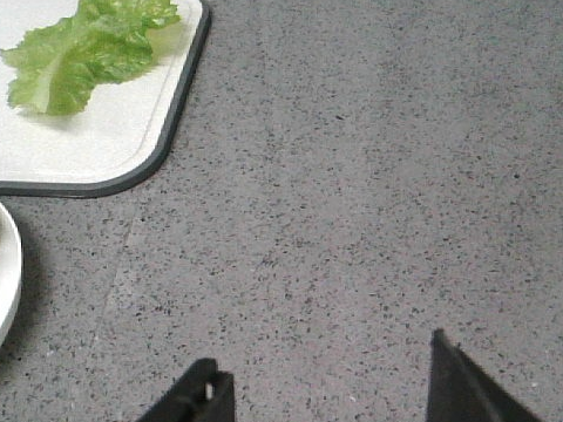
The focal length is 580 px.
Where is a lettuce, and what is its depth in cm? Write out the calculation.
Position in the image: (100, 46)
Endpoints: (8, 98), (169, 0)
Span in the image = sqrt((169 - 8)**2 + (98 - 0)**2) = 188 px
Actual span ~ 13.8 cm
Depth = focal length * actual span / span in the image = 580 * 13.8 / 188 = 42.6 cm
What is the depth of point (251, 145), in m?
0.39
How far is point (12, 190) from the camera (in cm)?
35.8
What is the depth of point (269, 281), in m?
0.32
